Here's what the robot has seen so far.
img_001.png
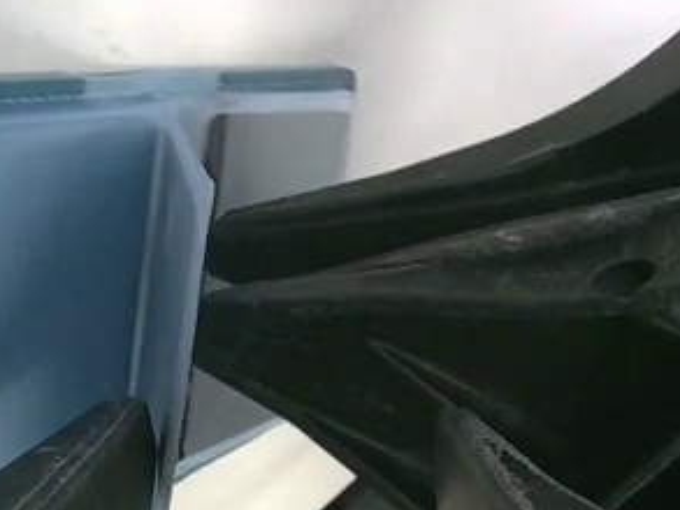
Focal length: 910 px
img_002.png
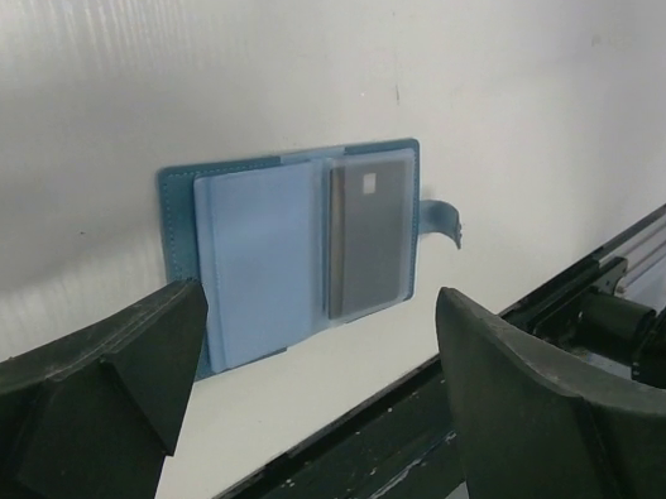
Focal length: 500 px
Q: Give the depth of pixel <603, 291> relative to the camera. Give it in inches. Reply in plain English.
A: 20.4 inches or so.
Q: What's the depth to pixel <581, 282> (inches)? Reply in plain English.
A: 19.8 inches, roughly.
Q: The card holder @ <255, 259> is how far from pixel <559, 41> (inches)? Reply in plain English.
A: Just about 11.5 inches.
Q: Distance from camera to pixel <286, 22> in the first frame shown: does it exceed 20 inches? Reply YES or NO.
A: NO
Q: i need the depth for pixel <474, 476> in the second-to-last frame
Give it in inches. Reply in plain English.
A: Looks like 4.2 inches.
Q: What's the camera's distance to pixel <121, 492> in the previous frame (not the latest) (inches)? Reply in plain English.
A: Pixel <121, 492> in the previous frame (not the latest) sits about 4.9 inches away.
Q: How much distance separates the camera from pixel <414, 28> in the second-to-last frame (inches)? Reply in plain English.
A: It's about 10.7 inches away.
